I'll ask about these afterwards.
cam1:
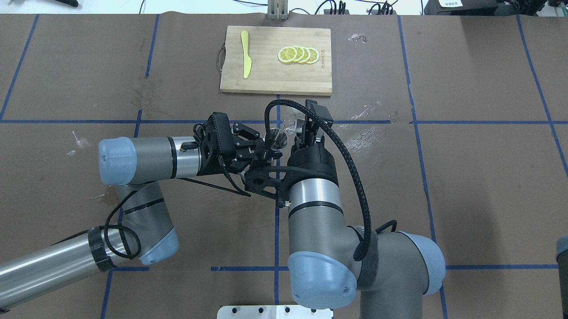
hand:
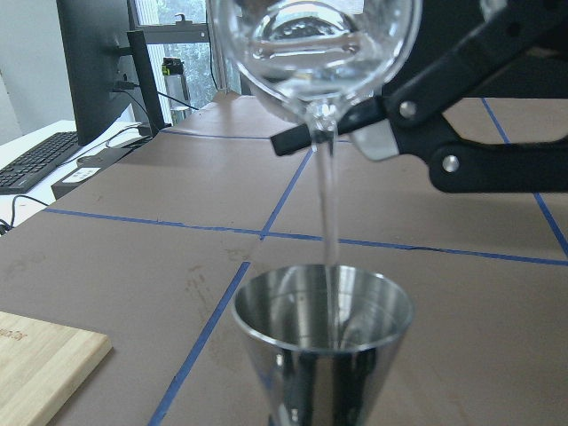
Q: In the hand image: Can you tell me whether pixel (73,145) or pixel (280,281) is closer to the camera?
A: Pixel (280,281)
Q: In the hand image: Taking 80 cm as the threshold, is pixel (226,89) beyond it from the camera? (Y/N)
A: Y
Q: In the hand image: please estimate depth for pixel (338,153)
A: 86.2 cm
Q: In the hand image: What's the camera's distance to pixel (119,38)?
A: 106.0 cm
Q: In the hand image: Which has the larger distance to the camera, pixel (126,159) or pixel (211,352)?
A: Pixel (126,159)
